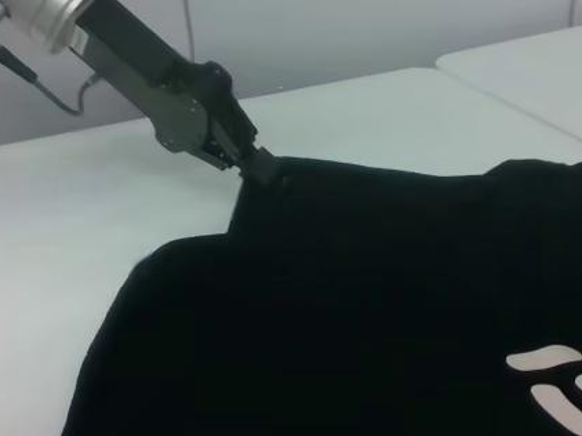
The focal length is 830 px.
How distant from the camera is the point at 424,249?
0.486 metres

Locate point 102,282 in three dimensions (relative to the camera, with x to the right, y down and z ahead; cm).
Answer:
(-11.4, 3.9, 50.5)

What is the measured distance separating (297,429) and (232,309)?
10.0cm

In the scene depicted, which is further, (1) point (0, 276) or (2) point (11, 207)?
(2) point (11, 207)

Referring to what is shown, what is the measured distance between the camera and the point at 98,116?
799mm

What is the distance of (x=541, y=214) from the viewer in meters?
0.511

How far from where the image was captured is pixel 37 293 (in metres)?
0.500

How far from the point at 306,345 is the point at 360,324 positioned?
0.104 feet

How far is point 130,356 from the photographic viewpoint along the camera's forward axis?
41.0 cm

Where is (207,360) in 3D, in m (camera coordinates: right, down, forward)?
(-0.041, 0.070, 0.405)

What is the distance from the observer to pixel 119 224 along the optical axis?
0.571 m

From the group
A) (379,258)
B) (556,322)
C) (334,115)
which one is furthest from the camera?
(334,115)

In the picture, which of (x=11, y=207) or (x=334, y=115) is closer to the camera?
(x=11, y=207)

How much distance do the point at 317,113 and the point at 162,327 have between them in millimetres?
335

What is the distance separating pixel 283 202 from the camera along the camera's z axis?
0.549 meters

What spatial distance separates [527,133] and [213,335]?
33.1 centimetres

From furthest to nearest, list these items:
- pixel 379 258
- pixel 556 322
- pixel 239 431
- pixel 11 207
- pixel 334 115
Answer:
pixel 334 115 > pixel 11 207 > pixel 379 258 > pixel 556 322 > pixel 239 431

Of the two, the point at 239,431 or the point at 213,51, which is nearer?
the point at 239,431

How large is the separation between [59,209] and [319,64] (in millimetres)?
340

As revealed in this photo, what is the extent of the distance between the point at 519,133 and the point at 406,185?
0.132 meters

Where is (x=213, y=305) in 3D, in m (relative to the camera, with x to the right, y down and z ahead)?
(-0.042, 0.047, 0.446)

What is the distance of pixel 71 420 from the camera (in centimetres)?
37.4

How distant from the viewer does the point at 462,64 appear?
80.3cm
